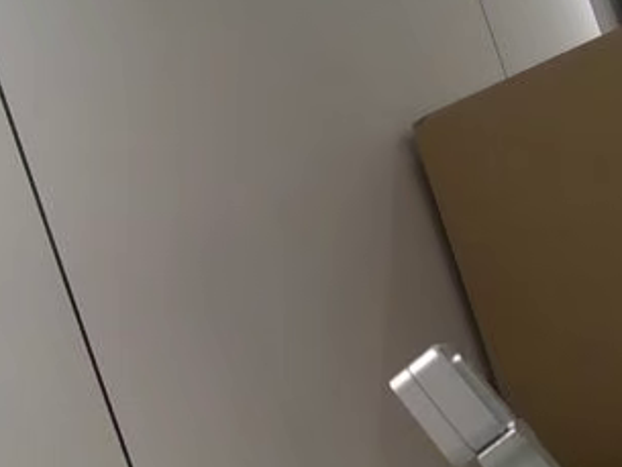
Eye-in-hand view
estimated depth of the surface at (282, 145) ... 88.7 centimetres
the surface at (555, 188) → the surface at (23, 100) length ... 64.0 centimetres
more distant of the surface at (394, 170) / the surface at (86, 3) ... the surface at (394, 170)
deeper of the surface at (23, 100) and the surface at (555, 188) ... the surface at (555, 188)
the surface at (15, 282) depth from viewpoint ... 59.2 centimetres
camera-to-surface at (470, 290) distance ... 108.4 centimetres
